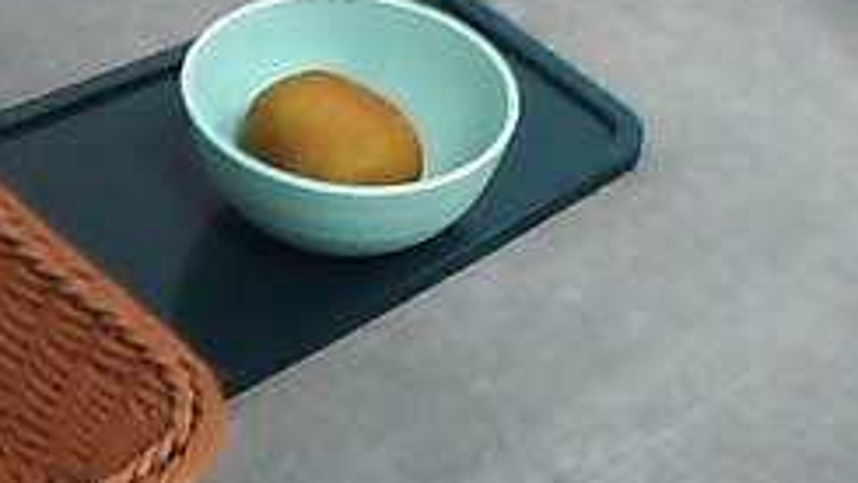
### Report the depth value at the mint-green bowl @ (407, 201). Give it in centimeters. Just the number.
55.8

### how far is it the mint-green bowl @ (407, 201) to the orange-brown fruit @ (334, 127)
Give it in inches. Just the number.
1.7

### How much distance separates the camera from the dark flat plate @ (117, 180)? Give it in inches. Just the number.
23.7

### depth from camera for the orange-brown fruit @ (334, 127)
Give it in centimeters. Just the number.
57.4

